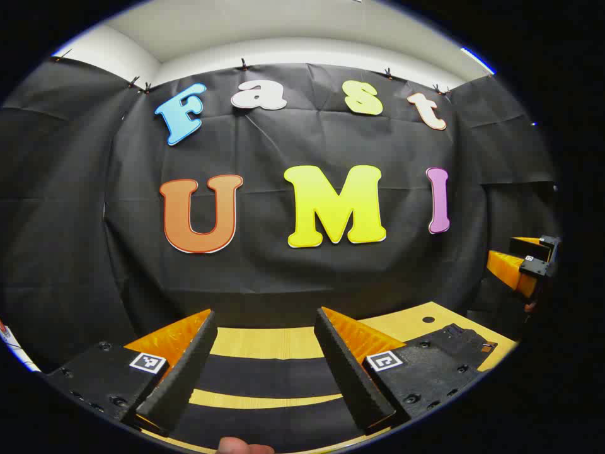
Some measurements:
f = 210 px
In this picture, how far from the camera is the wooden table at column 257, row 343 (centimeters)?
About 50.3 centimeters
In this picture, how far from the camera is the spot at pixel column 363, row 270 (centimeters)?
About 63.3 centimeters
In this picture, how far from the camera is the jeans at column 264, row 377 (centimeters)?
About 33.4 centimeters
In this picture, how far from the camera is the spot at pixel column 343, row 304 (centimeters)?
About 62.6 centimeters
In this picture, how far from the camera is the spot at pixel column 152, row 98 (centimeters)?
About 57.9 centimeters
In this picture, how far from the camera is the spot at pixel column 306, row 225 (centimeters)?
About 62.2 centimeters
